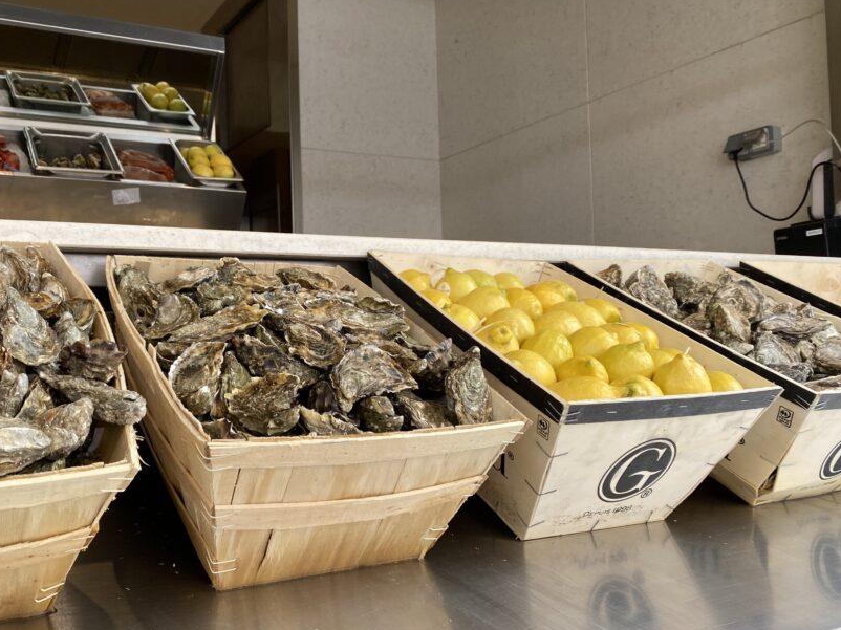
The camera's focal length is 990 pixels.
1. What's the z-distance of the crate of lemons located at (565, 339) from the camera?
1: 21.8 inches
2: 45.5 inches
2: 45.5 inches
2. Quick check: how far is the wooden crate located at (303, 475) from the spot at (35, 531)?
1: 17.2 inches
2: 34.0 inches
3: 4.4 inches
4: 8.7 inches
4: 8.7 inches
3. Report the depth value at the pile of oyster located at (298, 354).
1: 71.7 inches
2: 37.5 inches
2: 37.5 inches
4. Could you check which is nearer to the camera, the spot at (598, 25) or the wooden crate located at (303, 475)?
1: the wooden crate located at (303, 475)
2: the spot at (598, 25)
1: the wooden crate located at (303, 475)
